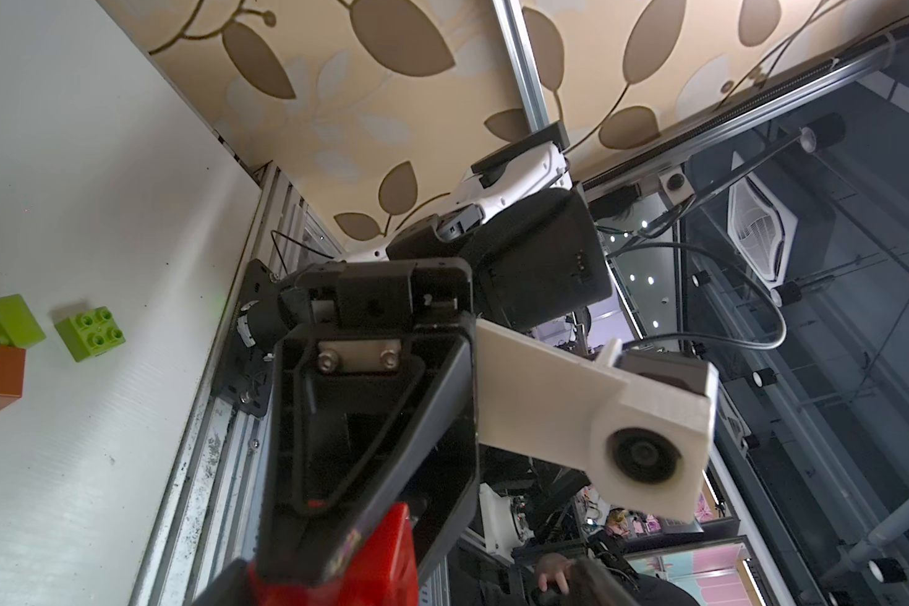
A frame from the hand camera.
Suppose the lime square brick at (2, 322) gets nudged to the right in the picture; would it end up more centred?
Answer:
yes
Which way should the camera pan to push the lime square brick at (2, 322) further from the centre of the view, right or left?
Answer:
right
